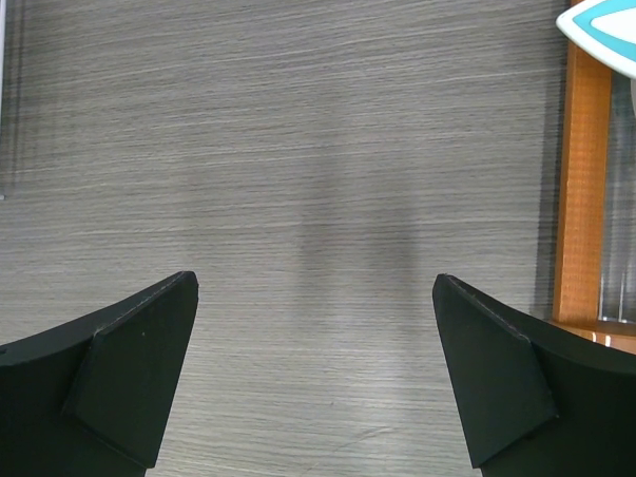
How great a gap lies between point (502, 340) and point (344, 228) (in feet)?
0.596

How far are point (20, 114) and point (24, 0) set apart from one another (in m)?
0.091

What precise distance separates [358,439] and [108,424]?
0.212 metres

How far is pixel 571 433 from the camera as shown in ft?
0.223

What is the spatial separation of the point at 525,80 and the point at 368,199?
11.9 cm

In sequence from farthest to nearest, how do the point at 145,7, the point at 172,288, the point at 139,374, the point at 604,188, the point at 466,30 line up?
the point at 145,7, the point at 466,30, the point at 604,188, the point at 172,288, the point at 139,374

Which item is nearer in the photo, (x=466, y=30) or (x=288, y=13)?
(x=466, y=30)

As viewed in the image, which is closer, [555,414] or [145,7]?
[555,414]

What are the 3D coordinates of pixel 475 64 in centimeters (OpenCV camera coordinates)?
(9.8, -10.8, 25.3)

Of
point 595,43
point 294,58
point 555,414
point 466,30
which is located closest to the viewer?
point 555,414

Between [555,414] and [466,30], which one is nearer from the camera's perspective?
[555,414]

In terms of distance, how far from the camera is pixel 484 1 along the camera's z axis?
25.1cm

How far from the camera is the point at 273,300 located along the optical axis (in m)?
0.280

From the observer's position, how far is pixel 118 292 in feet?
1.004

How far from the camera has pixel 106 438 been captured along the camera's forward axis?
89 millimetres

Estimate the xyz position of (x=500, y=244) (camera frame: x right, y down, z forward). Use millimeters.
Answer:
(111, 3, 250)

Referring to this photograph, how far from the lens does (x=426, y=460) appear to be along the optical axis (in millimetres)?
259

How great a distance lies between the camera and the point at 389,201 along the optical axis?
0.264m

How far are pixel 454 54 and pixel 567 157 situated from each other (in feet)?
0.309

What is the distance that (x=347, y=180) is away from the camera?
0.885ft

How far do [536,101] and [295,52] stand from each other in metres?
0.156

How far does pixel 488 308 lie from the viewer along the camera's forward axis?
106 millimetres

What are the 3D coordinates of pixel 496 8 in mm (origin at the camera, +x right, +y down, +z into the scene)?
(110, -142, 250)
